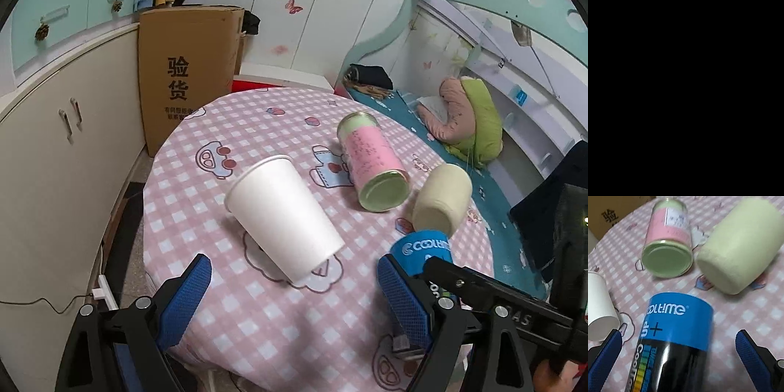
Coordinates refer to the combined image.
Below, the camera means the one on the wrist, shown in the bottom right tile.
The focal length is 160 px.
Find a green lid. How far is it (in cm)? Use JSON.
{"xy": [669, 242], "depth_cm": 18.0}
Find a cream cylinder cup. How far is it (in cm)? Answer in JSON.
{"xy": [742, 245], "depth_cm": 13.5}
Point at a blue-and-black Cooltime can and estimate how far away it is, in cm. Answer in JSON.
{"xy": [670, 363], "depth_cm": 10.2}
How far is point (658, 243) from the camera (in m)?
0.180
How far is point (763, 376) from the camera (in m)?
0.067
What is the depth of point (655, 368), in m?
0.101
